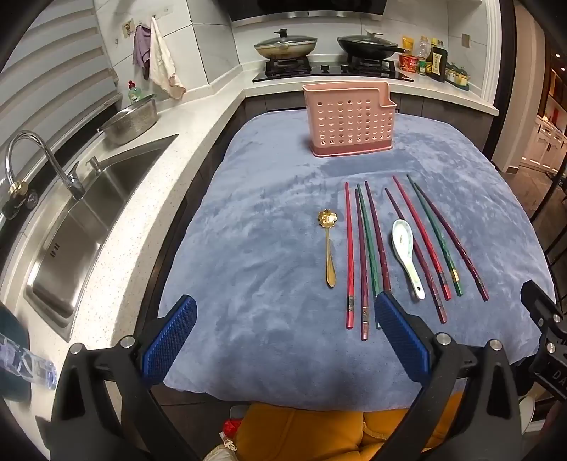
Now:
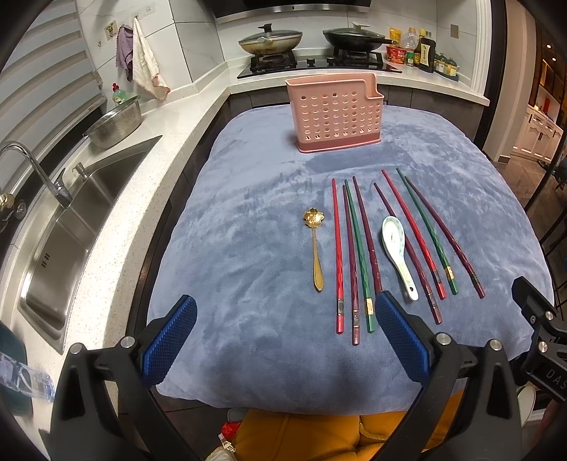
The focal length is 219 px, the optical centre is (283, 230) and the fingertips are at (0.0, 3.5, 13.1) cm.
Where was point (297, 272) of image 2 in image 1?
[310, 269]
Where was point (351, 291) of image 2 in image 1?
[361, 288]
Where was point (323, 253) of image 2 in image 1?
[335, 252]
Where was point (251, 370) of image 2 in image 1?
[262, 362]
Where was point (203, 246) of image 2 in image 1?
[219, 241]
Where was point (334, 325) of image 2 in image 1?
[345, 320]
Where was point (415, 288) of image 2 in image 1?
[422, 288]
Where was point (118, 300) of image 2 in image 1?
[131, 290]
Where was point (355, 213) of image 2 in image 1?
[367, 215]
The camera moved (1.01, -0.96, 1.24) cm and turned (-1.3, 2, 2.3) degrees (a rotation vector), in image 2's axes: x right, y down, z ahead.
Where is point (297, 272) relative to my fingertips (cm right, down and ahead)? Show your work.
In image 1: (310, 269)
Lens distortion: small
Without the rotation = (310, 269) rotated by (1.3, -2, -2.3) degrees = (304, 263)
Parallax in y = 263 - 272 = -9 px, too small to triangulate
Depth by eye: about 26.6 cm
Right of the camera: about 1.6 cm
Down from the camera: about 5.3 cm
Offset = (right, down, depth) - fingertips = (1.6, 5.3, 26.6) - (0.0, 3.5, 13.1) = (1.6, 1.8, 13.5) cm
Between the fingers? no
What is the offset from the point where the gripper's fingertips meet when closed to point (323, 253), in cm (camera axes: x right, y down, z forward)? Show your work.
In image 1: (335, 252)
Lens distortion: small
Without the rotation = (335, 252) rotated by (1.3, -2, -2.3) degrees = (328, 245)
Parallax in y = 245 - 253 = -8 px, too small to triangulate
Depth by eye: about 27.8 cm
Right of the camera: about 5.1 cm
Down from the camera: about 3.1 cm
Offset = (right, down, depth) - fingertips = (5.1, 3.1, 27.8) - (0.0, 3.5, 13.1) = (5.1, -0.4, 14.7) cm
Between the fingers? no
